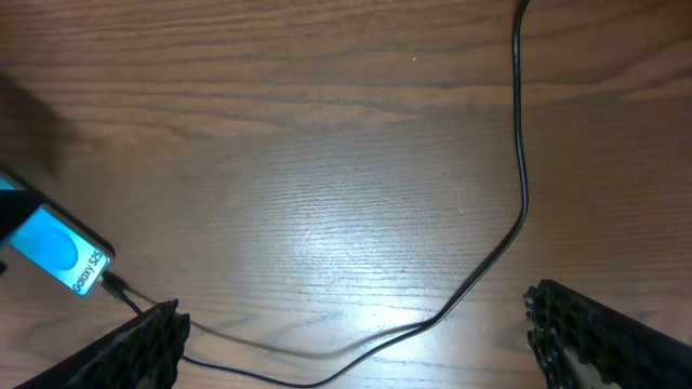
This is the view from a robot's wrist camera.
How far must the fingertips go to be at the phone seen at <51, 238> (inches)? 14.7 inches
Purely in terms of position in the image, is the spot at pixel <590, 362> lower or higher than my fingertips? lower
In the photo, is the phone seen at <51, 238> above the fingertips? yes
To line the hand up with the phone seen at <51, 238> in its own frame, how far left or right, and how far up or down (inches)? left 11.2 inches, down 4.3 inches
